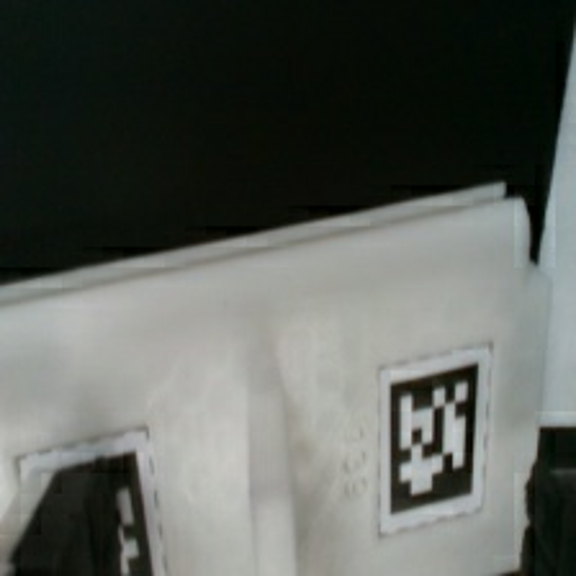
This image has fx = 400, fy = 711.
Is the separation between the spot at pixel (351, 227) and the camera under 40 millimeters? Answer yes or no. No
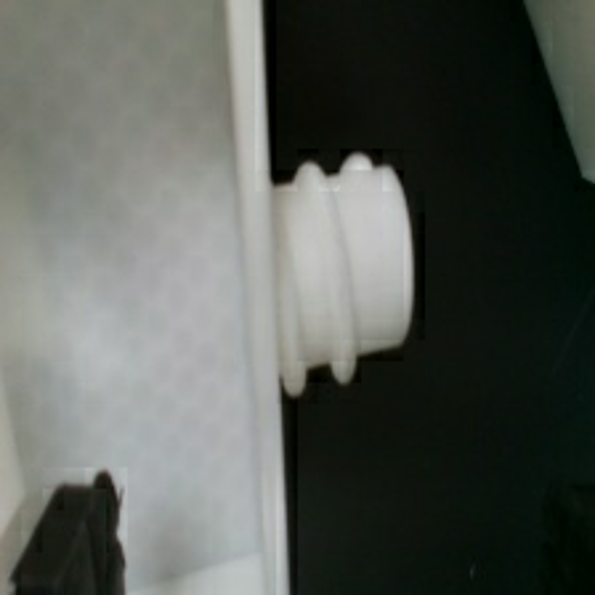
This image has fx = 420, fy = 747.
Is the separation between the spot at pixel (128, 104) and the camera under 50 millimeters? Answer yes or no. No
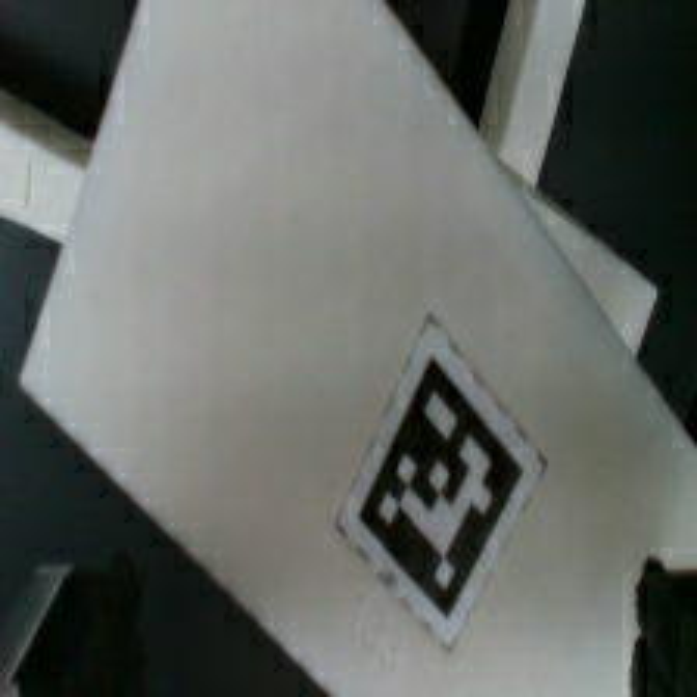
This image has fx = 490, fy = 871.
Is the separation between the spot at pixel (222, 452) and the camera under 200 millimeters? Answer yes or no. Yes
